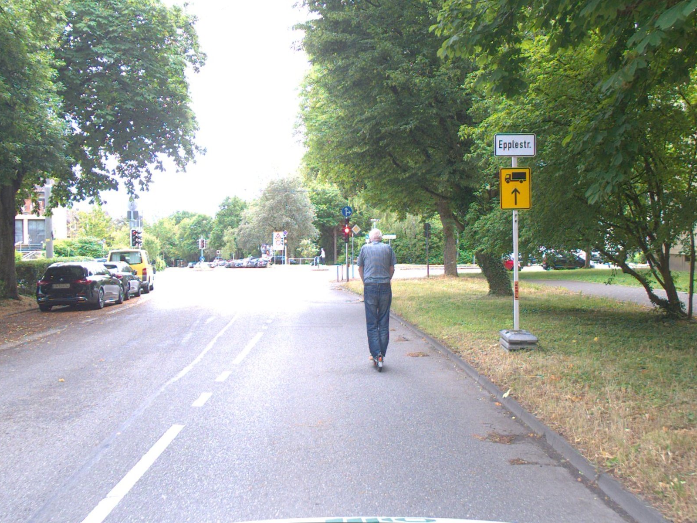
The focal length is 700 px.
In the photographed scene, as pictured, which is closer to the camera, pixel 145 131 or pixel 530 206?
pixel 530 206

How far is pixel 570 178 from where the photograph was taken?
1185 centimetres

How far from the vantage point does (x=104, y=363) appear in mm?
10205

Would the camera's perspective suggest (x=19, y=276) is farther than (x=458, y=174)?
Yes

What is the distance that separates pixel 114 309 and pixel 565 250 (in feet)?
46.3

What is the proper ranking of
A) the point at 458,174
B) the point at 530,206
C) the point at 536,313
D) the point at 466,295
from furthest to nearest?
the point at 466,295 → the point at 458,174 → the point at 536,313 → the point at 530,206

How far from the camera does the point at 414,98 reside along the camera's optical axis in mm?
17203

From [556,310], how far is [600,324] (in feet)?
9.20

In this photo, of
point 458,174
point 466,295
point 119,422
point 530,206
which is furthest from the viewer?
point 466,295

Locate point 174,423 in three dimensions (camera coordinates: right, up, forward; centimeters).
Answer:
(-160, -142, 648)

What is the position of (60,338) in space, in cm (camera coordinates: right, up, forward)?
(-560, -143, 1366)

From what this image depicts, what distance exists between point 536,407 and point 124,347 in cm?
768

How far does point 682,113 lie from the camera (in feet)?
41.6

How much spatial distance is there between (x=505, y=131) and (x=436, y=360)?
3.92 meters

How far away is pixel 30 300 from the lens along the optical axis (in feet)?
75.4

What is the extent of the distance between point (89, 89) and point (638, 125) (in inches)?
650

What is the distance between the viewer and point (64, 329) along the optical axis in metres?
15.3

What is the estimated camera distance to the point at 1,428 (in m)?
6.31

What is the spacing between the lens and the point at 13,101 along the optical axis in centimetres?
1248

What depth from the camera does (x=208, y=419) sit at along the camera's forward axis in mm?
6794

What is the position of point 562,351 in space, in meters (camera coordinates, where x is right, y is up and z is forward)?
(2.93, -1.18, 9.67)

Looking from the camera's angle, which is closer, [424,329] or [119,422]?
[119,422]

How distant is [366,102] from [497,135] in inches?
351
